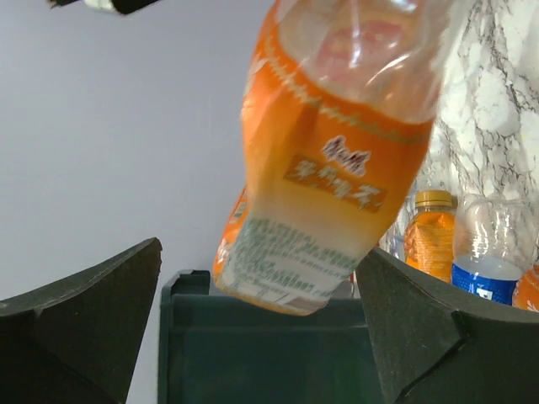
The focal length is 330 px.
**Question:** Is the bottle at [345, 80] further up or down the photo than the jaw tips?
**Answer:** up

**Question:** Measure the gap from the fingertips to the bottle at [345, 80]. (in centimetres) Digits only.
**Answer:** 9.3

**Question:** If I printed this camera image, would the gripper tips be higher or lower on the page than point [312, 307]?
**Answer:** higher

